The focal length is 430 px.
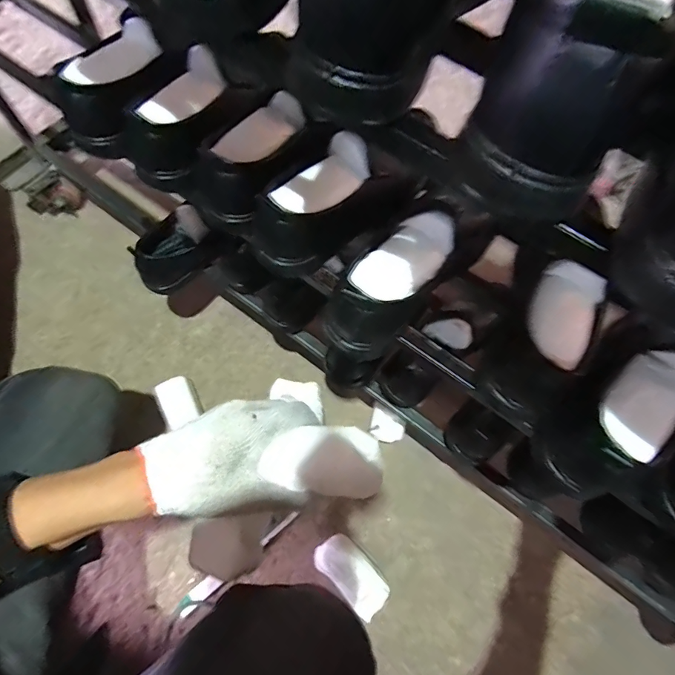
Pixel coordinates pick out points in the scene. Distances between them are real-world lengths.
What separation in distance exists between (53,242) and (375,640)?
98.7 cm

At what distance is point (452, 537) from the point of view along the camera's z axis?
0.743 m

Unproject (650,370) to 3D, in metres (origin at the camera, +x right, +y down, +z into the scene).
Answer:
(0.270, 0.029, 0.369)

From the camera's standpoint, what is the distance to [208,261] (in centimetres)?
73.0

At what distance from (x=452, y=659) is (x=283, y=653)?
19.21 inches

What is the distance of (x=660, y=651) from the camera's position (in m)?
0.698

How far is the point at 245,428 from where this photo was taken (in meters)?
0.358

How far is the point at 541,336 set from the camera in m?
0.382

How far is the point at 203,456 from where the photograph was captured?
0.344 meters

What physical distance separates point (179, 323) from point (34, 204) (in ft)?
1.491

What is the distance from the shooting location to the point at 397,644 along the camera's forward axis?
26.79 inches

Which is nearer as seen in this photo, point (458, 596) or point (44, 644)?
point (44, 644)

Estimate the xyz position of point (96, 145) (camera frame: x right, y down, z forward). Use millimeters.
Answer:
(-296, -235, 522)

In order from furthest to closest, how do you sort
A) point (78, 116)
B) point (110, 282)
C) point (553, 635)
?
1. point (110, 282)
2. point (553, 635)
3. point (78, 116)

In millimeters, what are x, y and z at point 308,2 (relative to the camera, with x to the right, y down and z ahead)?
(-15, -170, 217)

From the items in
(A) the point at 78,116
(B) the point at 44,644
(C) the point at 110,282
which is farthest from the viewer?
(C) the point at 110,282

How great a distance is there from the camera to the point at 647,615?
0.713m

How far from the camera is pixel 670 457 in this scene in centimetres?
41.3

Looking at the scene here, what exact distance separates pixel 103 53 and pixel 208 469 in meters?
0.494

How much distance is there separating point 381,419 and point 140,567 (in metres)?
0.464

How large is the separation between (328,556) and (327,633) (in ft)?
1.109

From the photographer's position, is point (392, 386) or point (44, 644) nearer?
point (44, 644)

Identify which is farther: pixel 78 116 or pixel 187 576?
pixel 187 576
